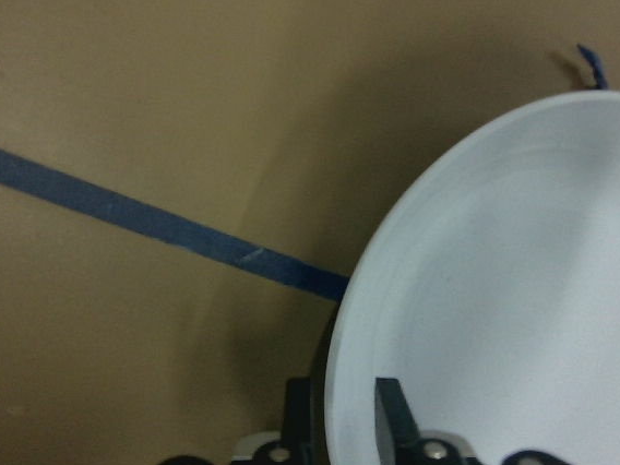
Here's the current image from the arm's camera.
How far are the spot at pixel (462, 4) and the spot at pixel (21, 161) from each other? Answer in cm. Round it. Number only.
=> 16
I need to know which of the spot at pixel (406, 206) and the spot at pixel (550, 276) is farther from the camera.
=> spot at pixel (550, 276)
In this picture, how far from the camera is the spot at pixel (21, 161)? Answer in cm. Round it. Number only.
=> 15
